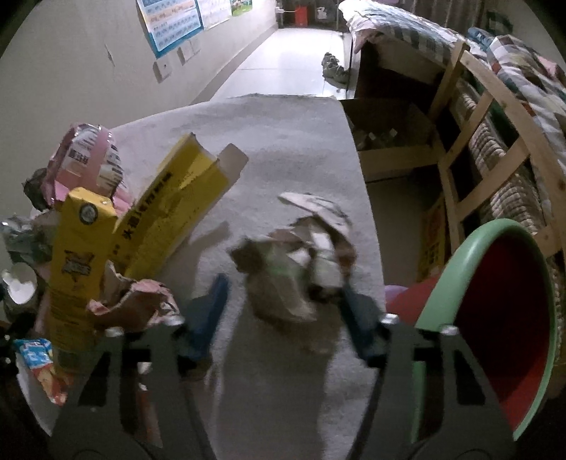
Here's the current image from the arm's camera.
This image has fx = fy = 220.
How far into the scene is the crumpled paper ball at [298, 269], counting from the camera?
around 9.8 centimetres

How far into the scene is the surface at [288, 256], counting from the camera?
around 10.1 centimetres

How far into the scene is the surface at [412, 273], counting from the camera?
around 55.1 centimetres

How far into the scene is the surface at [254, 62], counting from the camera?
around 120.5 centimetres

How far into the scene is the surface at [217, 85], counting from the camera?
around 102.4 centimetres

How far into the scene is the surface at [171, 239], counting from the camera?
around 14.1 centimetres

